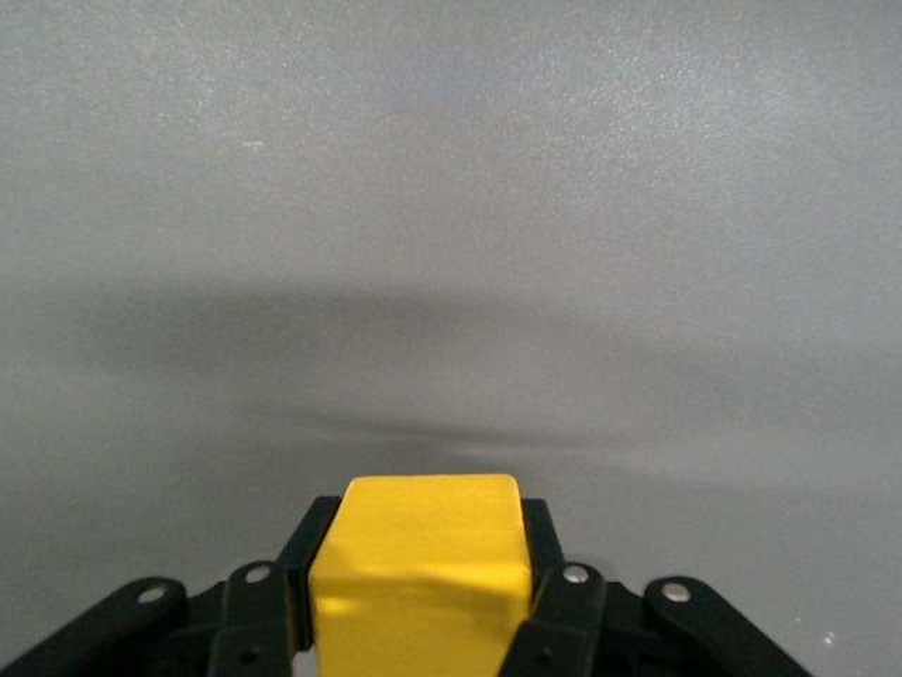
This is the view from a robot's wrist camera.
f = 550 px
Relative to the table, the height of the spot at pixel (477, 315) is 0 mm.
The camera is 201 mm above the table.
